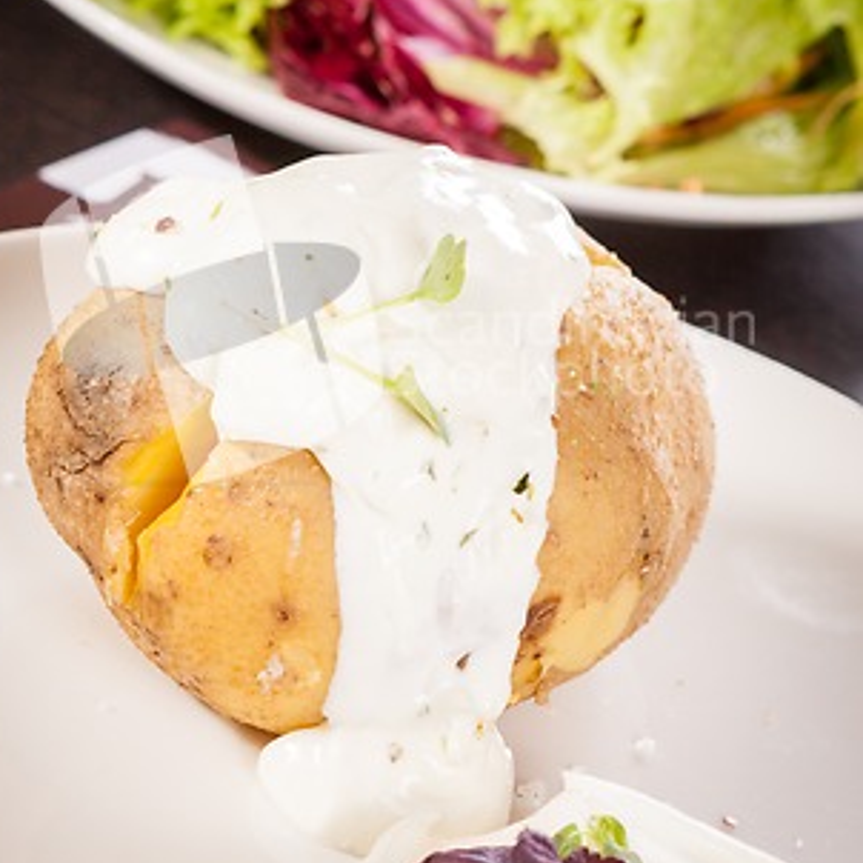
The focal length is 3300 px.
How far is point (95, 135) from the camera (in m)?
0.694
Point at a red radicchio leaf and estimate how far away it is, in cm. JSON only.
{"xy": [387, 44], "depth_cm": 75.8}
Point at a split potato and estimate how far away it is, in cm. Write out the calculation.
Position in the image: (272, 507)
Opposite edges: (50, 518), (707, 484)
Apparent size = sqrt((707 - 50)**2 + (518 - 484)**2) = 658 px
Real size ~ 9.4 cm
Distance from the camera = focal length * real size / apparent size = 3300 * 9.4 / 658 = 47.1 cm
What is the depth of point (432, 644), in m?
0.464
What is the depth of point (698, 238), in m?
0.701
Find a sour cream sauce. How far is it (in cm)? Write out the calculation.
Position in the image: (392, 452)
Opposite edges: (358, 155), (444, 830)
Apparent size = sqrt((444 - 358)**2 + (830 - 155)**2) = 680 px
Real size ~ 9.6 cm
Distance from the camera = focal length * real size / apparent size = 3300 * 9.6 / 680 = 46.6 cm
